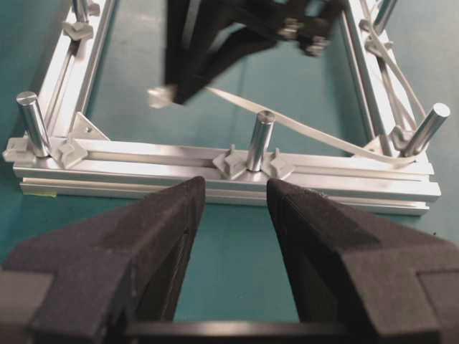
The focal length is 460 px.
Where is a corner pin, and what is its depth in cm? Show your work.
Position in the image: (32, 122)
Opposite edges: (25, 127), (43, 122)
Size in the image = √((43 - 25)² + (127 - 122)²) = 19 px
Physical size ≈ 1.2 cm
Depth = focal length · physical size / size in the image = 460 · 1.2 / 19 = 29.1 cm
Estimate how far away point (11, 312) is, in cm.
6.2
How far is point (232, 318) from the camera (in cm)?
28.4
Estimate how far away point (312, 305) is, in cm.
11.1
